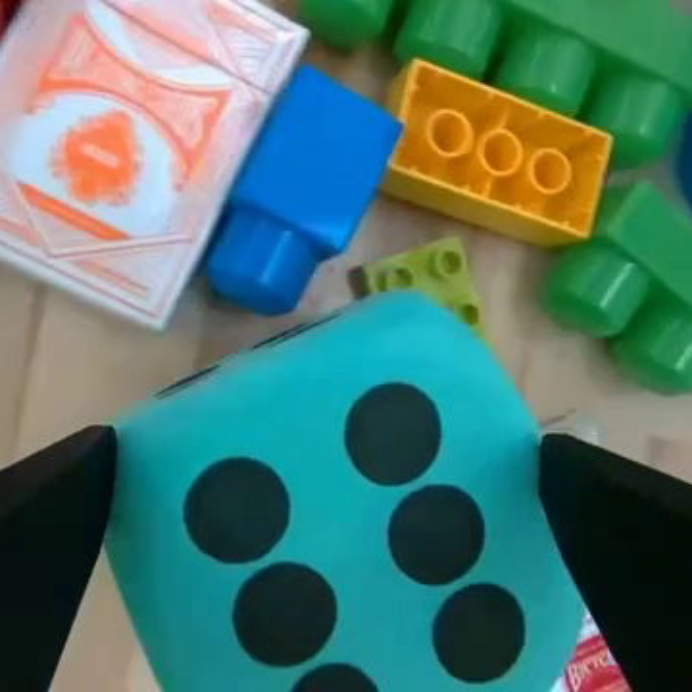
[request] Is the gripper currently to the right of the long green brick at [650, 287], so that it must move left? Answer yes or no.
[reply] No.
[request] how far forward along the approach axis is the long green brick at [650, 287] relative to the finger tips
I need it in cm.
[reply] 8.0
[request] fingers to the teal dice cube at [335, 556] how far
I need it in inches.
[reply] 0.7
